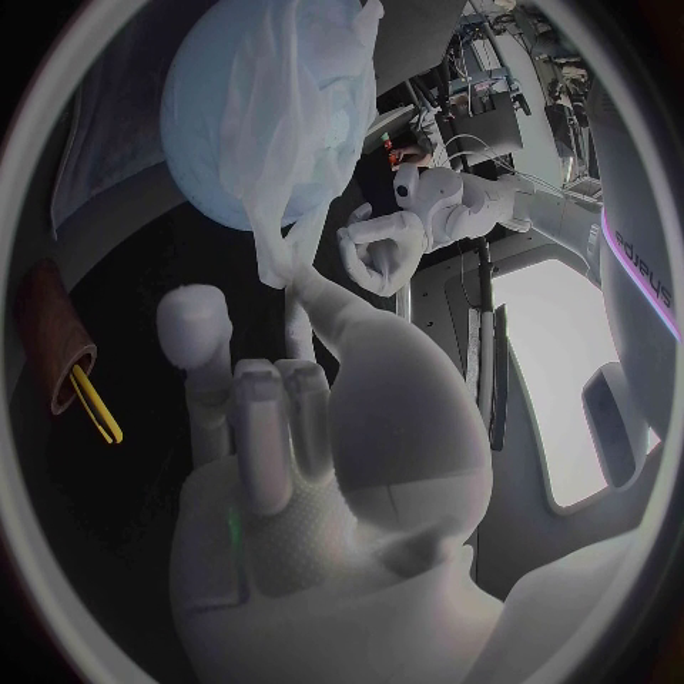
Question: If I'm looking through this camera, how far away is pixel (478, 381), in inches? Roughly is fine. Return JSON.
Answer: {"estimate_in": 19}

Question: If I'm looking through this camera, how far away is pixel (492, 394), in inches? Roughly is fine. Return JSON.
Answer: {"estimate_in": 18}

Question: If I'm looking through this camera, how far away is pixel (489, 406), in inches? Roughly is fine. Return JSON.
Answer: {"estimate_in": 17}

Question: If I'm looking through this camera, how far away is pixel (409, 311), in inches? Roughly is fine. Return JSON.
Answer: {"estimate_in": 92}

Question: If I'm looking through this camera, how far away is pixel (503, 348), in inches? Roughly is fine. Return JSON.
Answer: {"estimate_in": 18}

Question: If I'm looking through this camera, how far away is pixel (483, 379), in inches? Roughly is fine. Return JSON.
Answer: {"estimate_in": 19}

